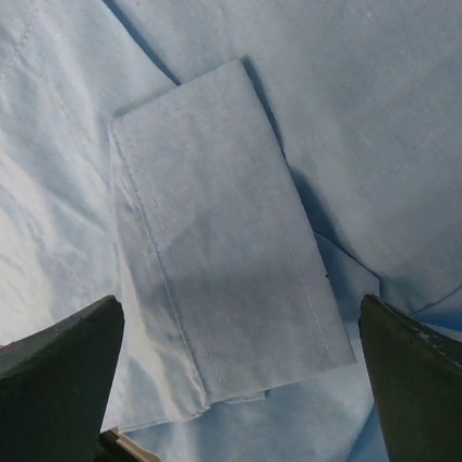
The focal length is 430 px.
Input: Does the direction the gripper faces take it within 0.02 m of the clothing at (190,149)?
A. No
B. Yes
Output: A.
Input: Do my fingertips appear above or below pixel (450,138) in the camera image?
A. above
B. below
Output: B.
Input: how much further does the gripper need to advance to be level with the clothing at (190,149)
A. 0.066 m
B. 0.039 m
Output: B.
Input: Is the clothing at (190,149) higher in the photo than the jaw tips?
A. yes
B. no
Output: A.
